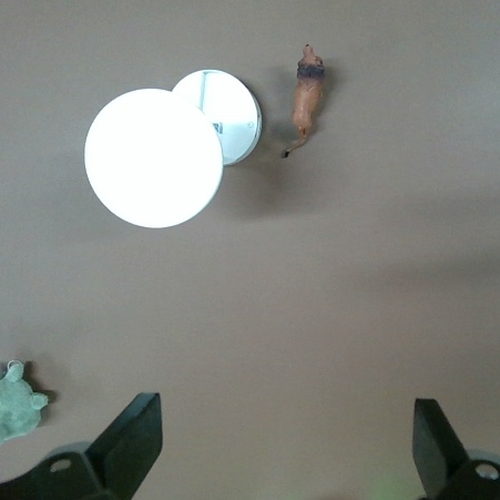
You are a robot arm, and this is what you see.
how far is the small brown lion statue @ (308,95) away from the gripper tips It's 17.0 in.
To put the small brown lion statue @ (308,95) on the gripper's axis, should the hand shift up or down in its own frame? Move up.
